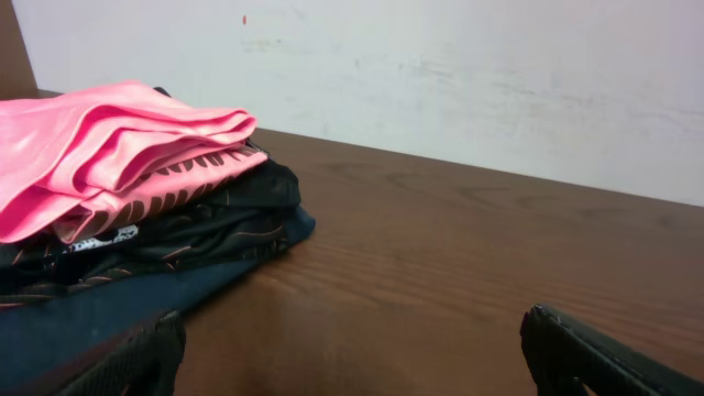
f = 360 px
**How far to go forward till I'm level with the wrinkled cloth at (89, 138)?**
Approx. 0.122 metres.

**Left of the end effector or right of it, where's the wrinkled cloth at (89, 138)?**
Left.

